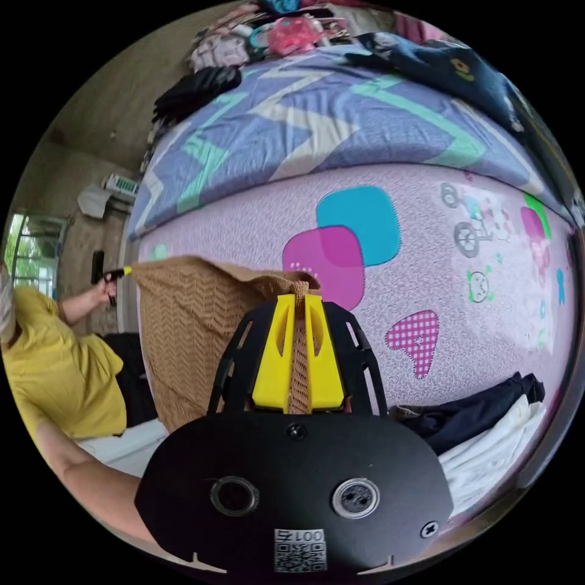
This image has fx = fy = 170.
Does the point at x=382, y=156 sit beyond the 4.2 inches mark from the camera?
yes
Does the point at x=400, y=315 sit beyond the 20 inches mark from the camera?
no
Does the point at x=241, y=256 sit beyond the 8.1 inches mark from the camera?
yes
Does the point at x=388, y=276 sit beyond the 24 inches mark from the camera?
no
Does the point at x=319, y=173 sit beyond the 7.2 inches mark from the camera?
yes
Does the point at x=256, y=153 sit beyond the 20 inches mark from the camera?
no
